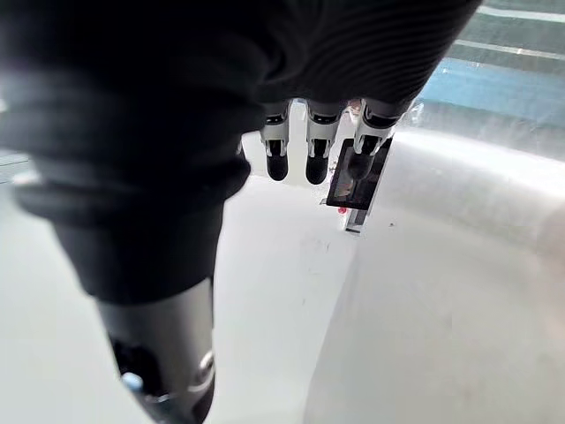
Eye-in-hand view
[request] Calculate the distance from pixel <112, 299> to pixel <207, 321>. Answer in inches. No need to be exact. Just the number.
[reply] 1
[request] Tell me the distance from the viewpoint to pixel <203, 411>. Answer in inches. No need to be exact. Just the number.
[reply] 3
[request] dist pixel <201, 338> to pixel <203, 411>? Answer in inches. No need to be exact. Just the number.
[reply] 1
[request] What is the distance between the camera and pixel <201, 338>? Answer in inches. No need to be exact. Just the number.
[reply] 3
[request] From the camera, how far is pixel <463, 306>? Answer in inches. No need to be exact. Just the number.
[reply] 10
